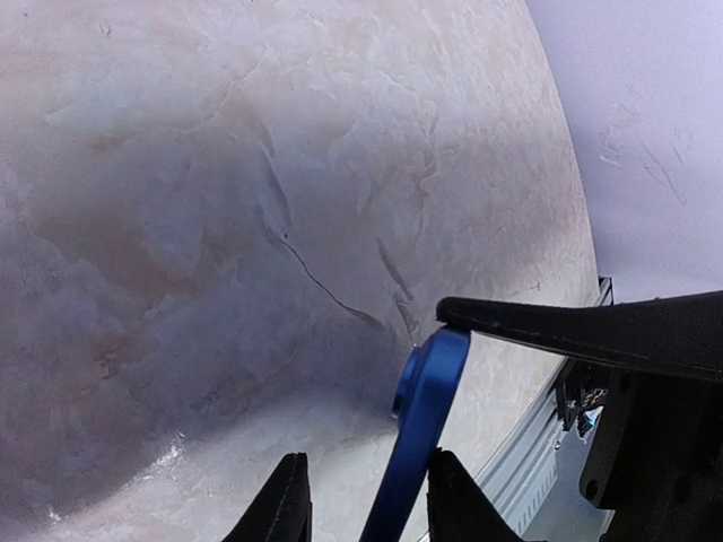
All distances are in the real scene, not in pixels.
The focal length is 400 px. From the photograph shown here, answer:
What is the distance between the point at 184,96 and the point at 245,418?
5.10 inches

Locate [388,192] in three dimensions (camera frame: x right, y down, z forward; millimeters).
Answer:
(14, -42, 212)

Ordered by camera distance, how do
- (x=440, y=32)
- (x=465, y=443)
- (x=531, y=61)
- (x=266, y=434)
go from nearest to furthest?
(x=266, y=434)
(x=465, y=443)
(x=440, y=32)
(x=531, y=61)

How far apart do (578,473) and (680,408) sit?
45.9 cm

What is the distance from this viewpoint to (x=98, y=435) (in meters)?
0.106

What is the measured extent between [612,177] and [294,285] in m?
0.571

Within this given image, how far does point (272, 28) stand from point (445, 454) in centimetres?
19.1

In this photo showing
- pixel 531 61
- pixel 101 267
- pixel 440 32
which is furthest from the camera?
pixel 531 61

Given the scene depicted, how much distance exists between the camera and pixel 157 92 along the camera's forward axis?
5.06 inches

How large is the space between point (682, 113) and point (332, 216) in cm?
56.8

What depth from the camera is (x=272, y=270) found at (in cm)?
16.1

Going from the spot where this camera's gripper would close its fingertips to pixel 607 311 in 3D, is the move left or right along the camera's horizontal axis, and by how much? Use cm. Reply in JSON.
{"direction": "right", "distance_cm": 5.2}

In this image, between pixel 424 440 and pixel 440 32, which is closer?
pixel 424 440

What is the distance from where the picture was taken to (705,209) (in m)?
0.432

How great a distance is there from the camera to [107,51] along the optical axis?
11.3 cm

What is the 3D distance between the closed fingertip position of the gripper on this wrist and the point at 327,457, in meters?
0.087

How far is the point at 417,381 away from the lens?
7.1cm

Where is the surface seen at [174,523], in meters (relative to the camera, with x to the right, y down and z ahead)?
(-0.071, 0.095, 0.119)

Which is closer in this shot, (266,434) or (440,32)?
(266,434)

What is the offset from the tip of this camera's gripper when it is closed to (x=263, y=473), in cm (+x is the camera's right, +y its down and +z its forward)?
(-4.2, 3.3, 5.4)

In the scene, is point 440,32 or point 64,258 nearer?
point 64,258

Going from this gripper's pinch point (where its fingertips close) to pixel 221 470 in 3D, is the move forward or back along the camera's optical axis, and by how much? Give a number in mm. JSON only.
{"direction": "forward", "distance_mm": 42}

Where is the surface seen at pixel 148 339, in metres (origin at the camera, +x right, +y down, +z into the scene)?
(-0.074, 0.023, 0.123)

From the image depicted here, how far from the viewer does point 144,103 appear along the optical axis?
125mm

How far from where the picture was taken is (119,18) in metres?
0.115

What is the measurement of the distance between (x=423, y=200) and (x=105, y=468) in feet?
0.683

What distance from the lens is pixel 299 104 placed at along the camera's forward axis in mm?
175
